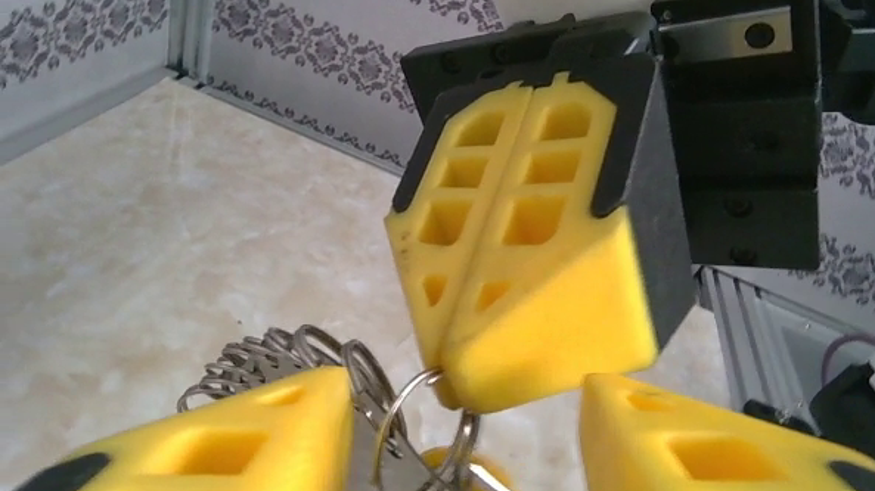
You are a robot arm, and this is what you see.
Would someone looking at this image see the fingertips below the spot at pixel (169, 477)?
No.

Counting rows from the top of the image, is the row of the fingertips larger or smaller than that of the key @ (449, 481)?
The row number is smaller for the fingertips.

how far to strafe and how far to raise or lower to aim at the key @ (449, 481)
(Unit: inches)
You'd go 0.1 inches to the left and 0.8 inches down.

